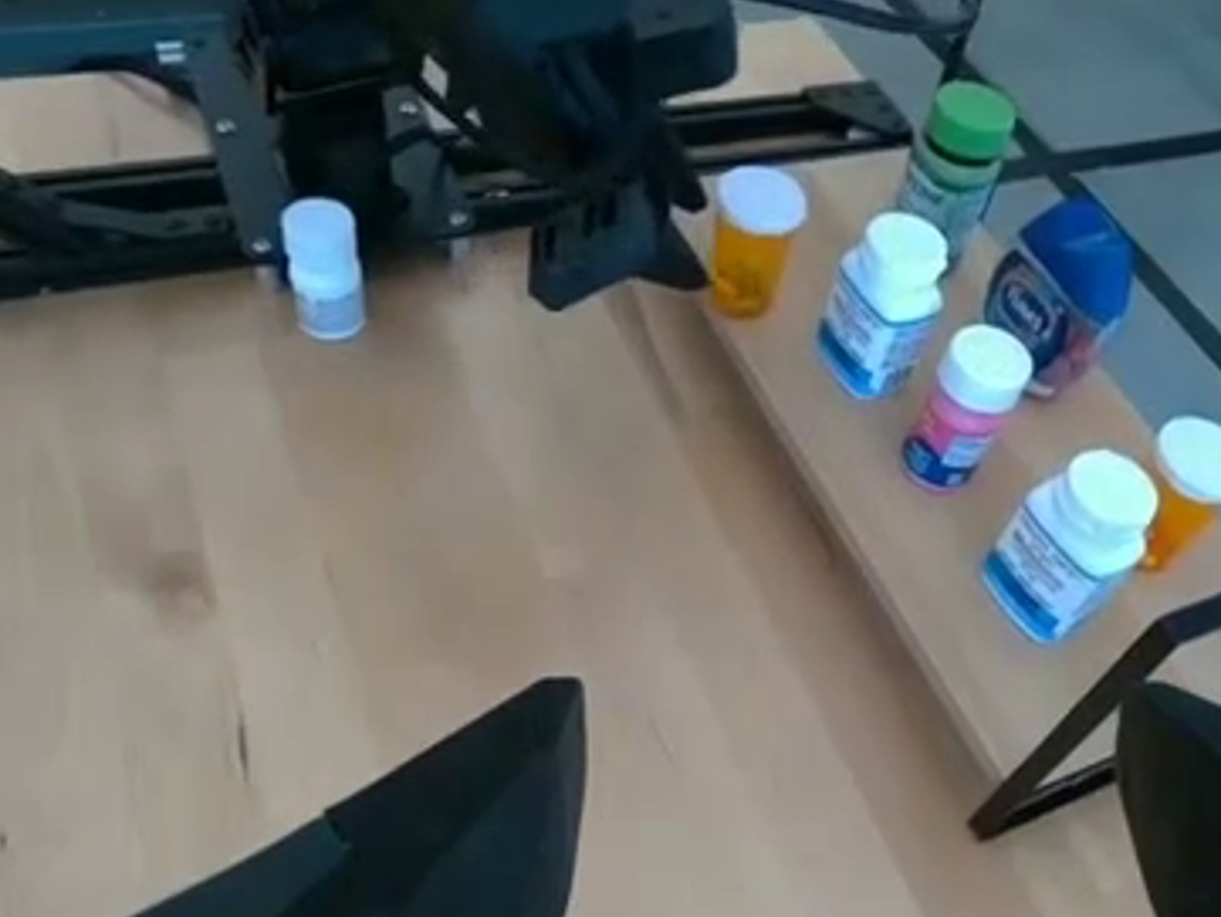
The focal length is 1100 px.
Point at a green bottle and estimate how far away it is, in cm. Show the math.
Pixel: (958, 160)
Edge pixels: (912, 154), (995, 184)
Apparent span = √((995 - 912)² + (184 - 154)²) = 88 px
Real span ≈ 4.8 cm
Depth = focal length · real span / apparent span = 1100 · 4.8 / 88 = 60.0 cm
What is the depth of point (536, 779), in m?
0.09
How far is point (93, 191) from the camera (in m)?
0.59
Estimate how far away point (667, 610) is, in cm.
53.0
